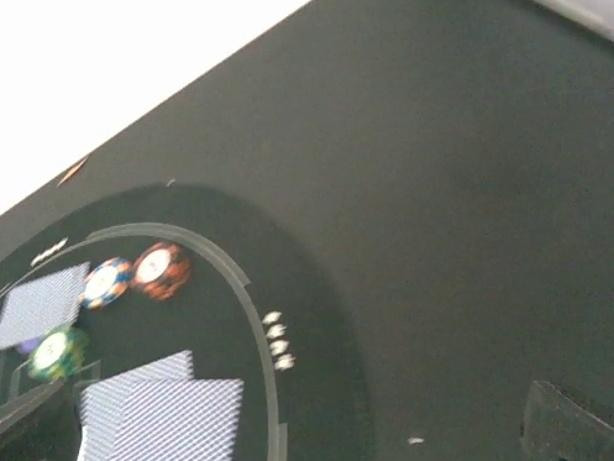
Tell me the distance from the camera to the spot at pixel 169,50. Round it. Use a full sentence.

The spot at pixel 169,50 has a depth from the camera of 50 cm.

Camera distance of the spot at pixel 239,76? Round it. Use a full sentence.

The distance between the lens and the spot at pixel 239,76 is 49 cm.

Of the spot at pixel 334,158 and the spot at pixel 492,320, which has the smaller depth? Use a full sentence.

Out of the spot at pixel 334,158 and the spot at pixel 492,320, closest to the camera is the spot at pixel 492,320.

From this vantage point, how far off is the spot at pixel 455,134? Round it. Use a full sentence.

Along the camera's viewing axis, the spot at pixel 455,134 is 33 cm out.

